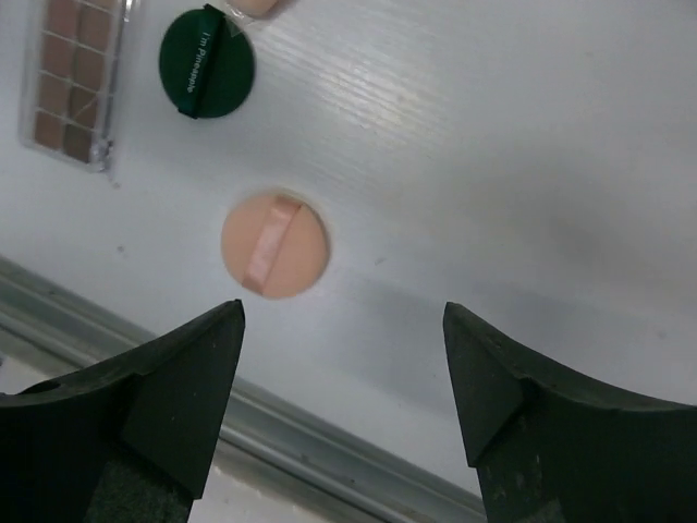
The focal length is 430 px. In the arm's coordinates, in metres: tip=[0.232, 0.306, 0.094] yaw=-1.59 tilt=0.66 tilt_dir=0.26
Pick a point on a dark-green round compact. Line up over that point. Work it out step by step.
Dark-green round compact: pixel (227, 77)
Going straight down, the gripper lands at: (381, 257)
Offset right in the image: about -0.081 m
Offset up in the image: about 0.091 m
Image right, in the arm's axes = (cos(yaw), sin(yaw)) = (cos(-1.59), sin(-1.59)) = (-0.019, -1.000)
Image up, in the arm's axes = (-sin(yaw), cos(yaw)) = (1.000, -0.019)
Move = offset right * image right + offset up * image up = -0.081 * (-0.019, -1.000) + 0.091 * (1.000, -0.019) = (0.093, 0.079) m
New position = tip + move = (0.232, 0.306) + (0.093, 0.079) = (0.325, 0.385) m
Length of the move = sqrt(0.093^2 + 0.079^2) = 0.122 m
Lined up to begin with (within 0.02 m)? 0.122 >= 0.02, so no
